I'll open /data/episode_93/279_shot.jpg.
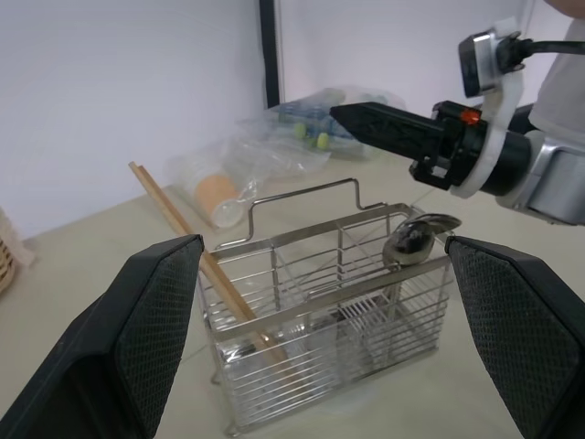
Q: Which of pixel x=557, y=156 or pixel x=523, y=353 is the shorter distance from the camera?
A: pixel x=523, y=353
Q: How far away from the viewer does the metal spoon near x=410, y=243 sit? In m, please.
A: 0.251
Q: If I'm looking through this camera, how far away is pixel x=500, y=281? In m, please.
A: 0.076
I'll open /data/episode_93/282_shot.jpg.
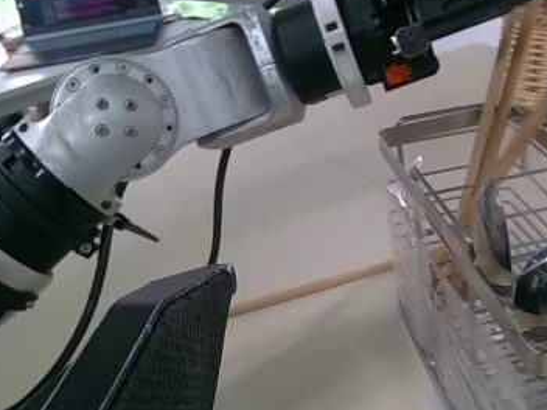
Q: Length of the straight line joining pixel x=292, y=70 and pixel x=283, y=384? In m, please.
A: 0.192
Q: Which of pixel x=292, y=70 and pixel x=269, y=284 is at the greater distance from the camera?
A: pixel x=269, y=284
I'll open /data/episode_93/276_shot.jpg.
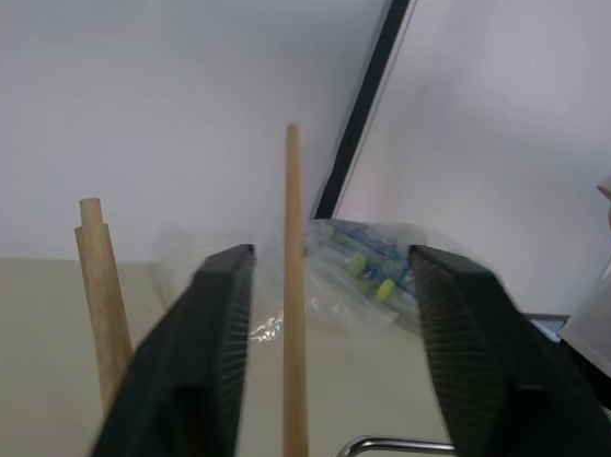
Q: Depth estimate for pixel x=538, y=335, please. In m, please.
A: 0.070
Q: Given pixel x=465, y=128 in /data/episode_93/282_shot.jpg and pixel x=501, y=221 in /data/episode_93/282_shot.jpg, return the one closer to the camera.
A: pixel x=501, y=221 in /data/episode_93/282_shot.jpg
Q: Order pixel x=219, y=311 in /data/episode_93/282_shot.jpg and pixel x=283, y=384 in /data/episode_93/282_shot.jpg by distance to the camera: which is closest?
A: pixel x=219, y=311 in /data/episode_93/282_shot.jpg
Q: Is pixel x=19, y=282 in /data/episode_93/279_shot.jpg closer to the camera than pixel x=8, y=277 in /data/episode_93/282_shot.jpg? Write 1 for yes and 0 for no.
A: 0
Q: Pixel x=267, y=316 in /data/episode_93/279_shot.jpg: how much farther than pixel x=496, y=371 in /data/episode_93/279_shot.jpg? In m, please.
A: 0.159
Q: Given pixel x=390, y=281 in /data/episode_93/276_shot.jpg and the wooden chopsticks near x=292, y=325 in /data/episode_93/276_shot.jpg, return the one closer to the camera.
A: wooden chopsticks near x=292, y=325 in /data/episode_93/276_shot.jpg
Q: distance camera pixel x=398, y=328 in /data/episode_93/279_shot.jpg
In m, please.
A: 0.314
